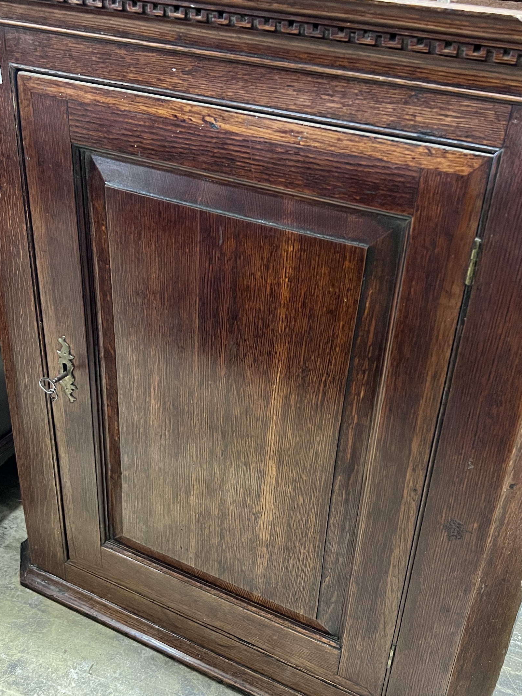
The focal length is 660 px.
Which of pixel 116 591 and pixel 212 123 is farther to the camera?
pixel 116 591

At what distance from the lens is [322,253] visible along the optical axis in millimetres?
762

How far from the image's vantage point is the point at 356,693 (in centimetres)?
104

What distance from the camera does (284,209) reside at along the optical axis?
2.49 ft

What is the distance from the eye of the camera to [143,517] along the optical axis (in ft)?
3.70

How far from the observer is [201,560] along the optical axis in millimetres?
1104

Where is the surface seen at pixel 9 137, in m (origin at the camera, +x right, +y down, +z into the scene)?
(-0.33, -0.28, 0.88)

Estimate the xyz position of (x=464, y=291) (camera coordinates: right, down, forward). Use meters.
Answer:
(0.22, -0.06, 0.70)

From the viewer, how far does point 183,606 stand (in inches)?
45.7

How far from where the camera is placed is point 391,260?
2.40ft

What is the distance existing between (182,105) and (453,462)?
525 millimetres

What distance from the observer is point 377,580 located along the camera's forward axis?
3.04 ft

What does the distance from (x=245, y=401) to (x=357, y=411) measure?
16 centimetres

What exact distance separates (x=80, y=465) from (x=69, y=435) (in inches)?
2.3

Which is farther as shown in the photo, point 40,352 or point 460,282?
point 40,352

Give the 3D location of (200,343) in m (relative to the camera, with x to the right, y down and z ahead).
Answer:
(-0.08, -0.01, 0.90)

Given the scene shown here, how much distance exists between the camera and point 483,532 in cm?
81

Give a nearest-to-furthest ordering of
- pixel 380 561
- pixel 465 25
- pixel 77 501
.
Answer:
pixel 465 25, pixel 380 561, pixel 77 501

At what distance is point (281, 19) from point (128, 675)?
1.06 meters

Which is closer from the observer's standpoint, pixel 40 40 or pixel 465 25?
pixel 465 25

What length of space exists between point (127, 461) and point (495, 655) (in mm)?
630

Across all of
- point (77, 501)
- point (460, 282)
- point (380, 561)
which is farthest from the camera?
point (77, 501)

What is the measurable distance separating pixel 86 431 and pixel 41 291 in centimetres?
24
